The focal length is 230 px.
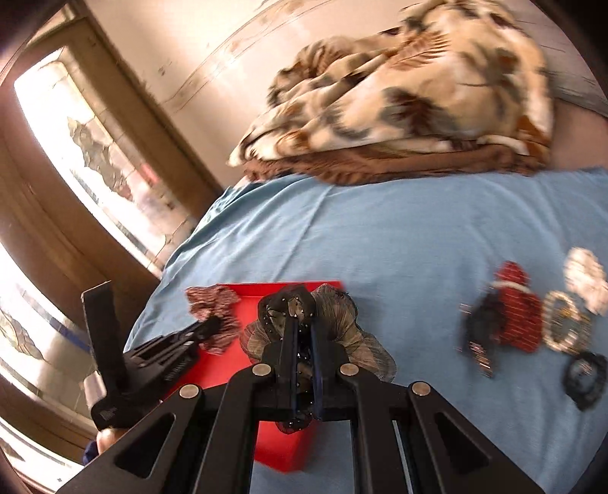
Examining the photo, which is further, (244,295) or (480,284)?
(244,295)

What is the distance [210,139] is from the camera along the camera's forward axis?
1037 millimetres

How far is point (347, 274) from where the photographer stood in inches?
13.09

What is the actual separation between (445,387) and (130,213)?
3.798 ft

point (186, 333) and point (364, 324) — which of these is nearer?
point (186, 333)

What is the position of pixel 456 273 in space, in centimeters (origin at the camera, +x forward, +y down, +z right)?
(24.4, 1.4, 19.6)

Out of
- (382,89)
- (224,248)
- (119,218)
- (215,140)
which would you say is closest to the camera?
(382,89)

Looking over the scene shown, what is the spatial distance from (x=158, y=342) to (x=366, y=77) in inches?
23.00

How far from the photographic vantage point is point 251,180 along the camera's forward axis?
2.439 ft

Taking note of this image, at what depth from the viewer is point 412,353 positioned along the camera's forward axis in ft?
0.70

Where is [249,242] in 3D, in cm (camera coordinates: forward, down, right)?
(52.0, -4.4, -11.4)

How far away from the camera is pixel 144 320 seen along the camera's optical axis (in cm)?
49.9

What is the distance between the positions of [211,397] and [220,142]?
123.1 centimetres

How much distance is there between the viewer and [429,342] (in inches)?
8.38

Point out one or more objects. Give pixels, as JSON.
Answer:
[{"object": "grey-brown scrunchie", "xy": [341, 315]}]

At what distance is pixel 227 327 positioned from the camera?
23.9cm

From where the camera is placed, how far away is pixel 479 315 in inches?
6.63

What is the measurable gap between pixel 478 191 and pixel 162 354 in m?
0.50
